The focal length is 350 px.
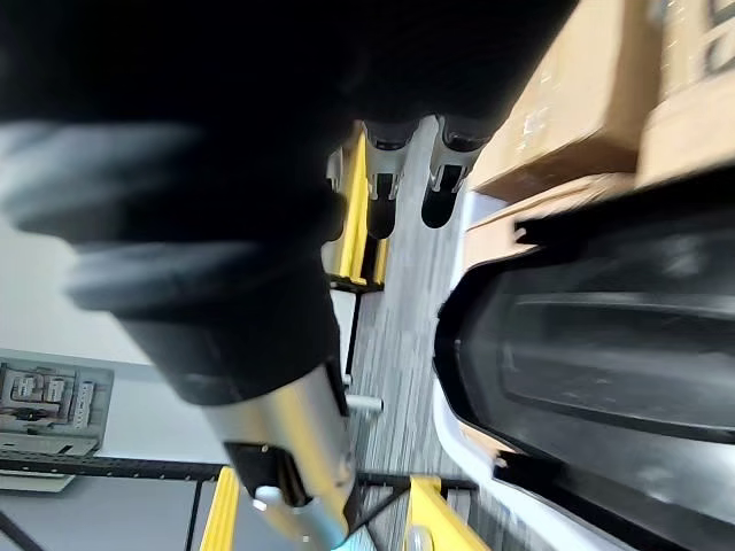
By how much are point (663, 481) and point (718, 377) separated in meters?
0.040

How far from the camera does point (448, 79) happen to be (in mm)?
67

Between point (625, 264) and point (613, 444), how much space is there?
75 mm

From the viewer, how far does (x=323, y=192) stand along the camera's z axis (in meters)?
0.068

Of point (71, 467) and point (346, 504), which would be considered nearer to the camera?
point (346, 504)

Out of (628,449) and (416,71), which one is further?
(628,449)

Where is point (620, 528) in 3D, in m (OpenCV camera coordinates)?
(0.091, 0.083, 0.118)

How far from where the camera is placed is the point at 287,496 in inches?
4.57

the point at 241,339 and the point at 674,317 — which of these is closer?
the point at 241,339

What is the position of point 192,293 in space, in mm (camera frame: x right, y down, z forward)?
(-29, 1, 60)

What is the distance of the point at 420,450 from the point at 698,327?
4.083 feet

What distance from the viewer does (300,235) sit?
6.6 centimetres

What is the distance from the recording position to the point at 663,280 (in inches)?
5.35

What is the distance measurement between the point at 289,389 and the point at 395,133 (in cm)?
8.9

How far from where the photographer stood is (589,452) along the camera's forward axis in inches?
5.39

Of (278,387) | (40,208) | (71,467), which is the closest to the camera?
(40,208)

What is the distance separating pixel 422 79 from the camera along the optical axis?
65 mm

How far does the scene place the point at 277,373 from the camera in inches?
3.13

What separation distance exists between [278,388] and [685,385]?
138 millimetres

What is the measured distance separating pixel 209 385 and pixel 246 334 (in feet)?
0.053

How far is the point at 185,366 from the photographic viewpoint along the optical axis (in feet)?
0.235

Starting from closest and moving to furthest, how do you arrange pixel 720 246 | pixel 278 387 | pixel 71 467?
pixel 278 387 → pixel 720 246 → pixel 71 467

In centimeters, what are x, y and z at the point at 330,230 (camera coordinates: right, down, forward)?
(-0.6, -1.3, 7.5)
